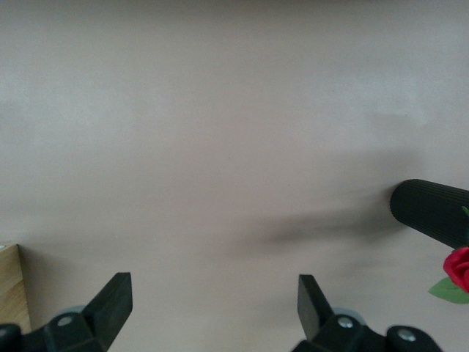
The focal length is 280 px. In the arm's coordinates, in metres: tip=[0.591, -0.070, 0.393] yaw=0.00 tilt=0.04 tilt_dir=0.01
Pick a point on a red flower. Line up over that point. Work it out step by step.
Red flower: pixel (456, 263)
Going straight down, the gripper lands at: (221, 184)
Gap right in the picture ≈ 0.236 m
Gap up in the picture ≈ -0.042 m
Picture right, in the arm's axes = (cos(yaw), sin(yaw)) = (cos(0.00), sin(0.00)) = (1.000, 0.000)
Picture up, in the arm's axes = (-sin(yaw), cos(yaw)) = (0.000, 1.000)
Move = gap right × picture right + gap up × picture up = 0.236 × (1.000, 0.000) + (-0.042) × (0.000, 1.000) = (0.236, -0.042) m
Goal = tip + move = (0.591, -0.070) + (0.236, -0.042) = (0.827, -0.112) m
Length of the move = √(0.236² + (-0.042)²) = 0.240 m
Already lined up (within 0.02 m)? 0.240 ≥ 0.02, so no
